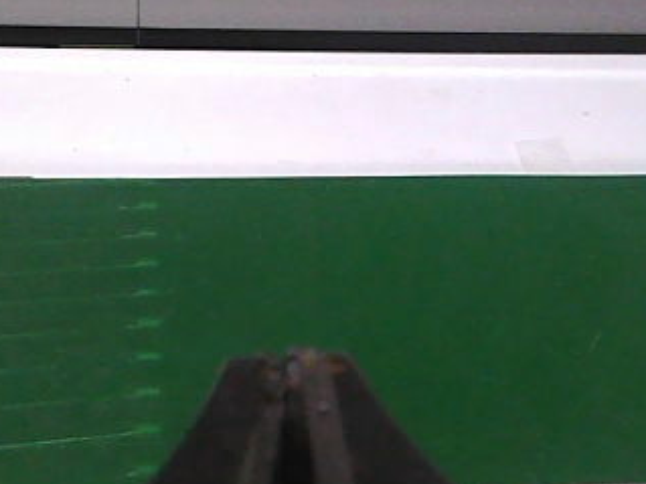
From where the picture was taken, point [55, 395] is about 35.3cm away.
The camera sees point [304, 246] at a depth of 41.1cm.
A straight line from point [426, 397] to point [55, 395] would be 13.4cm long.
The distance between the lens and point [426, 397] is 37.2cm.
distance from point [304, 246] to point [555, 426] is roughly 12.0cm
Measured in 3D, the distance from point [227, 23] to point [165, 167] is 11.0cm.
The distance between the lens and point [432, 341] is 38.8cm.
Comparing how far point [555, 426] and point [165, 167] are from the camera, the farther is point [165, 167].
